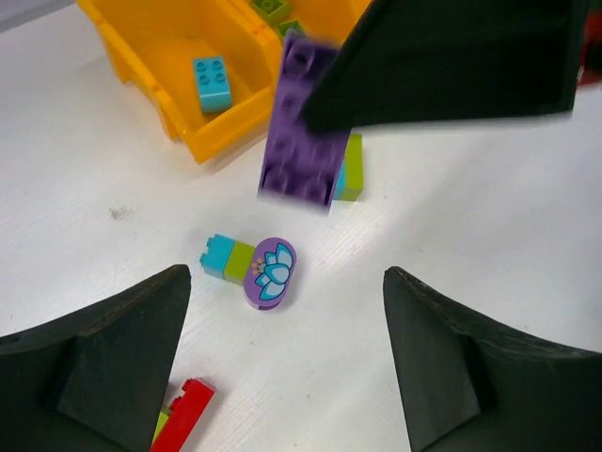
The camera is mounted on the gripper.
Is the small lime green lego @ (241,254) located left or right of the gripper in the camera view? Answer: Left.
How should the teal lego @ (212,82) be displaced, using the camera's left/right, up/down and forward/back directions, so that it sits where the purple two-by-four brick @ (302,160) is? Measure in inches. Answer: 3.4 inches right, 4.9 inches down, 9.2 inches back.
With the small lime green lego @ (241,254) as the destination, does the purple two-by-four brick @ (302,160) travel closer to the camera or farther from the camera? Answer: Farther.
